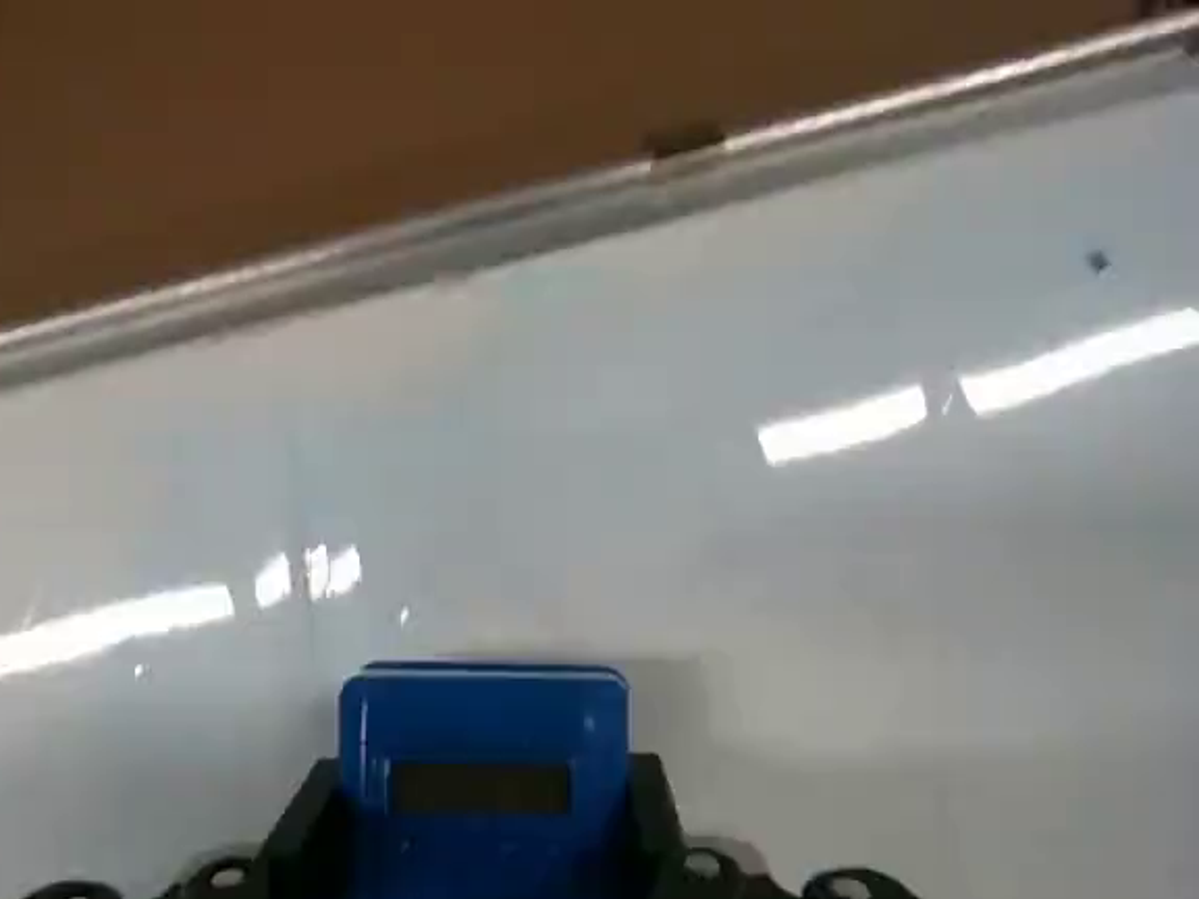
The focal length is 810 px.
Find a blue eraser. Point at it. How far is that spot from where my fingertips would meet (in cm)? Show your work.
Where the fingertips would meet: pixel (492, 783), depth: about 15.6 cm
Blue eraser: pixel (483, 798), depth: about 12.8 cm
Ahead = object depth - fingertip depth = 12.8 - 15.6 = -2.8 cm
Right of the fingertips: about 0.0 cm
Down from the fingertips: about -0.7 cm
Straight-line distance = sqrt(ahead^2 + right^2 + down^2) = sqrt((-2.8)^2 + 0.0^2 + (-0.7)^2) = 2.9 cm
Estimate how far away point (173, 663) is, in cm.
19.2
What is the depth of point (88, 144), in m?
0.220
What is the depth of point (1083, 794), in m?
0.165
